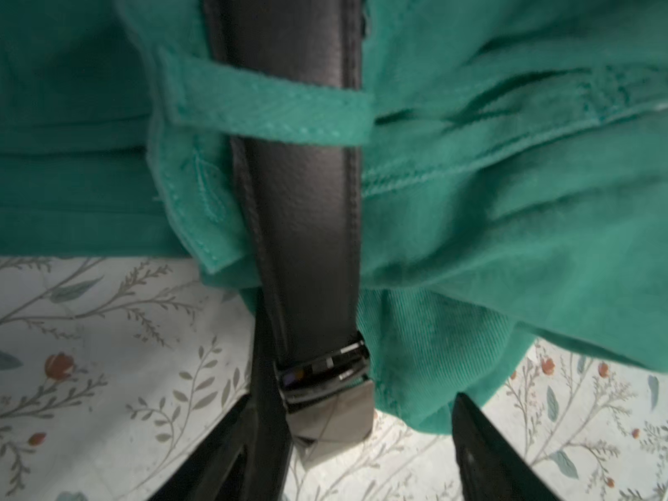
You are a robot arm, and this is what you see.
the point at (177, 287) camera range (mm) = 156
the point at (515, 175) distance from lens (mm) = 73
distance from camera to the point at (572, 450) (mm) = 199
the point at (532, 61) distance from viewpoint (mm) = 71
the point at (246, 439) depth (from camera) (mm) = 88
